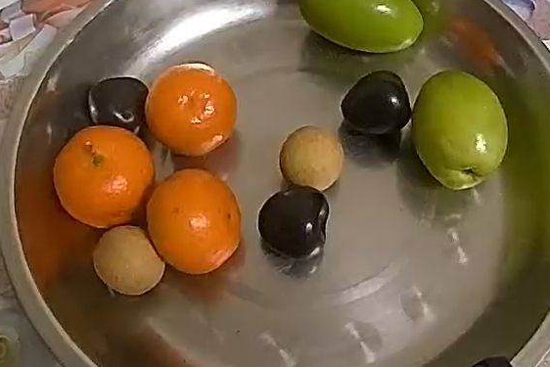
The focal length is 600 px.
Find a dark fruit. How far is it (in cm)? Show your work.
Pixel: (295, 215)
Endpoints: (287, 257), (297, 186)
Apparent span = √((297 - 287)² + (257 - 186)²) = 72 px
Real span ≈ 2.7 cm
Distance = focal length × real span / apparent span = 600 × 2.7 / 72 = 22.5 cm
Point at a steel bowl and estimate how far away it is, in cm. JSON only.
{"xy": [339, 357], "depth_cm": 21.3}
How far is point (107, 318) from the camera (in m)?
0.219
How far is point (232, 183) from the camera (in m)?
0.250
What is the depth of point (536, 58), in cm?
22.7
